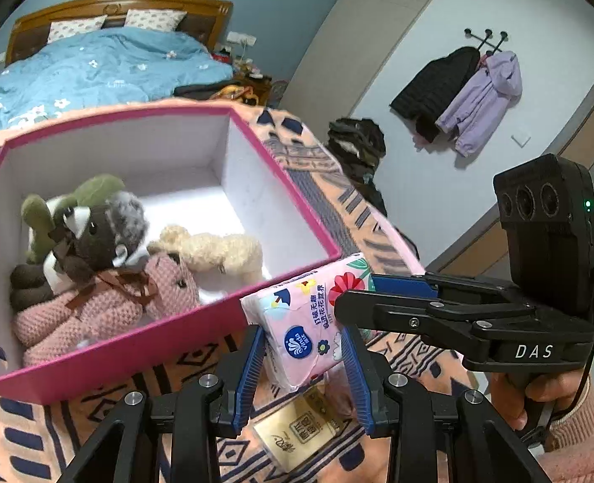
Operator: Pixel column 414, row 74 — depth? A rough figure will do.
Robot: Its depth is about 1.26 meters.
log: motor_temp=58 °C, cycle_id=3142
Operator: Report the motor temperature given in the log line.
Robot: 58 °C
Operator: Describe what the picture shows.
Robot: Black grippers hold a small floral-patterned pack beside a pink-edged box of soft toys on a patterned cloth, with a bed and hanging jackets in the background.
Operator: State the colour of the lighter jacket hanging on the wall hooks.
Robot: The lighter jacket is lavender.
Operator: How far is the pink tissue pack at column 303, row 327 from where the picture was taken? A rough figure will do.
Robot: Roughly 0.12 meters.
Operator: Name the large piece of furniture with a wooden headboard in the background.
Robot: It is a bed.
